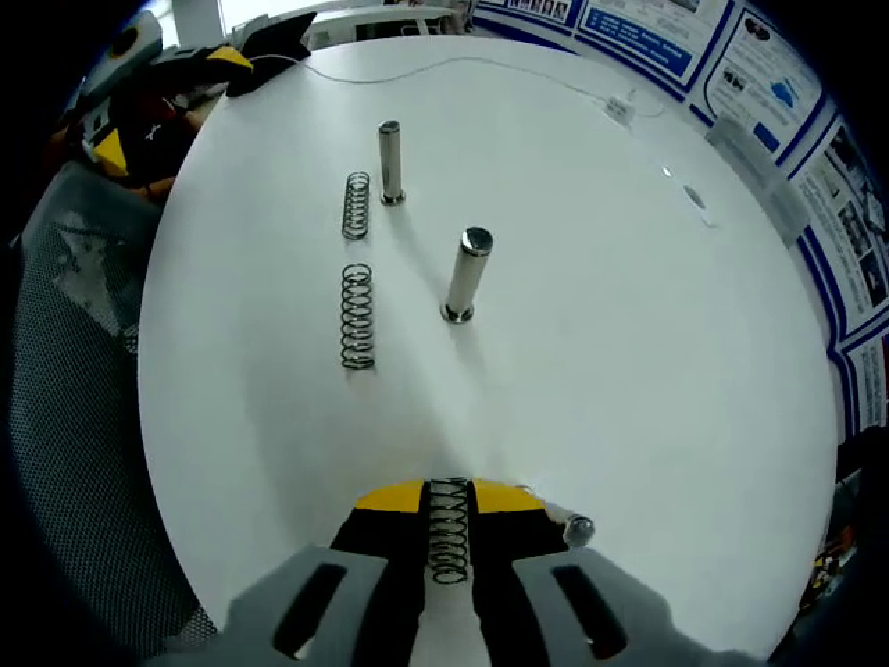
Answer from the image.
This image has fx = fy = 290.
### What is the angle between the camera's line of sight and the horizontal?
68 degrees

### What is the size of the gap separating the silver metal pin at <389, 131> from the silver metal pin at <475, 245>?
79 mm

